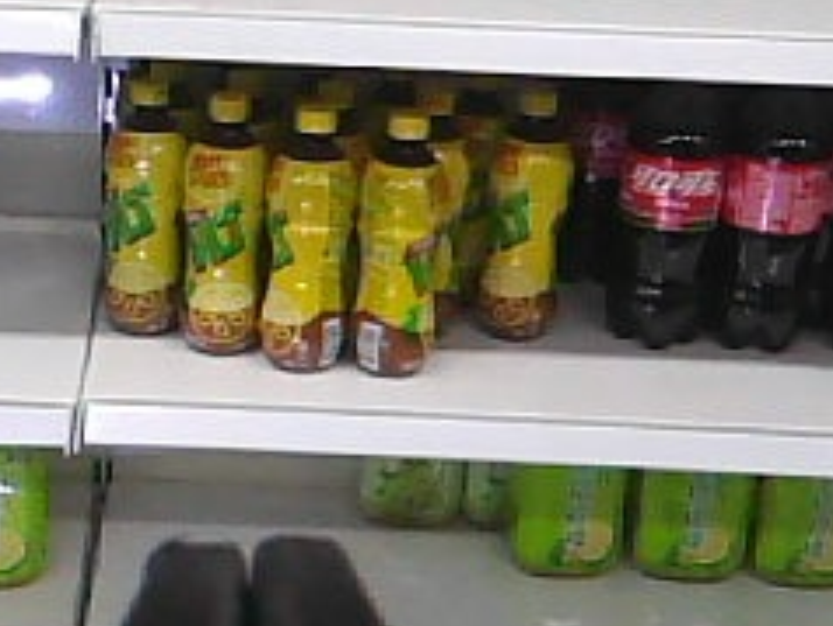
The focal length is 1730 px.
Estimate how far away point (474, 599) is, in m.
1.502
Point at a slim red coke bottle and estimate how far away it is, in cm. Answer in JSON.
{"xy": [677, 148], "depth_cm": 134.7}
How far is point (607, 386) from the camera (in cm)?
133.7
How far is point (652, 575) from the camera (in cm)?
154.8
